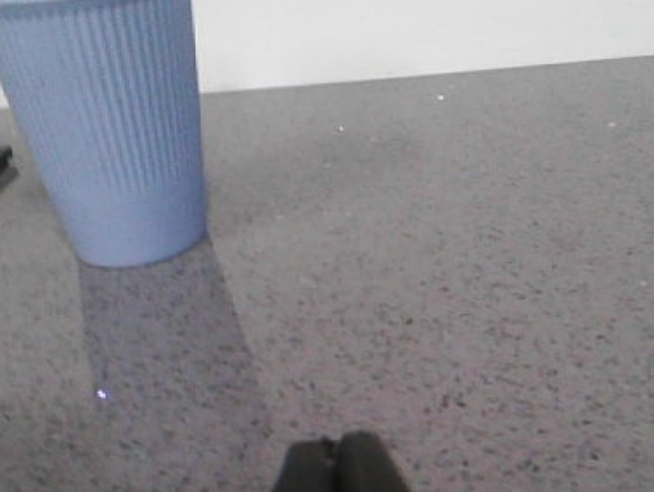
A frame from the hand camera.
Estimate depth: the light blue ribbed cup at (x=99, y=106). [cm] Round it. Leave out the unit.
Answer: 30
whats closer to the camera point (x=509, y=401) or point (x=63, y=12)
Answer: point (x=509, y=401)
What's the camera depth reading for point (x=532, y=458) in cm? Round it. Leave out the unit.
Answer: 22
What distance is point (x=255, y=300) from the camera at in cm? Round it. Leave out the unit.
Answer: 31
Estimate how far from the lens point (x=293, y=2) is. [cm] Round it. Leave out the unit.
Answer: 53
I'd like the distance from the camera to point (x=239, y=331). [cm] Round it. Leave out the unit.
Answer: 29
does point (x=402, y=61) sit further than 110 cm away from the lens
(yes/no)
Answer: No
